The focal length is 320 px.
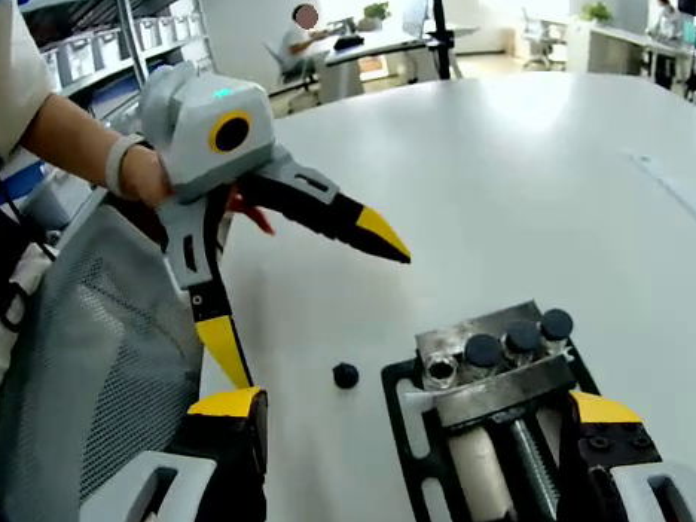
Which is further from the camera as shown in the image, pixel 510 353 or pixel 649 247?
pixel 649 247

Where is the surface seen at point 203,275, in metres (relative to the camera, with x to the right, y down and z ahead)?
(-0.085, 0.009, 0.171)

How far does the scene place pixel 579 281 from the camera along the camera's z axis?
218mm

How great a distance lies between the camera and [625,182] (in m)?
0.281

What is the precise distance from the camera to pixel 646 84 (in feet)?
1.766

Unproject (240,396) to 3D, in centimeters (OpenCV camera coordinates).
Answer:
(-5.6, 6.7, 14.2)

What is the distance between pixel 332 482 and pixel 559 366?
16.0 centimetres

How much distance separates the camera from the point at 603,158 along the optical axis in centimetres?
32.4

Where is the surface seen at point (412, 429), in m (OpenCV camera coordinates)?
(0.038, 0.111, 0.184)

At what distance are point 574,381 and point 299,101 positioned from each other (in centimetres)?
368.9

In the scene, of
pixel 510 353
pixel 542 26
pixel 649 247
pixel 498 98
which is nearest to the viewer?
pixel 510 353

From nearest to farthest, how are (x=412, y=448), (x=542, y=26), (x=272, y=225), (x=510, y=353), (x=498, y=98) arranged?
(x=510, y=353) < (x=412, y=448) < (x=272, y=225) < (x=498, y=98) < (x=542, y=26)

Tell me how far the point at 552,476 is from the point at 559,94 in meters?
0.724

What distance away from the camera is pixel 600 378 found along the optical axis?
160 millimetres

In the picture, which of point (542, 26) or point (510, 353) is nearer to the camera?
point (510, 353)

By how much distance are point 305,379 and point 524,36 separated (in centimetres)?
496.1

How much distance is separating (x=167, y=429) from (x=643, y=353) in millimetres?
415

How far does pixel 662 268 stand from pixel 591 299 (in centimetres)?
10.4

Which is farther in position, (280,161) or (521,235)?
(521,235)

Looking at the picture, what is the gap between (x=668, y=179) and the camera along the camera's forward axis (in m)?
0.260

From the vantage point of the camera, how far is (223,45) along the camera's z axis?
124.18 inches

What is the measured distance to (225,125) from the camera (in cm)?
15.8

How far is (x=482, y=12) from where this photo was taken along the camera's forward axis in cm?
321.9
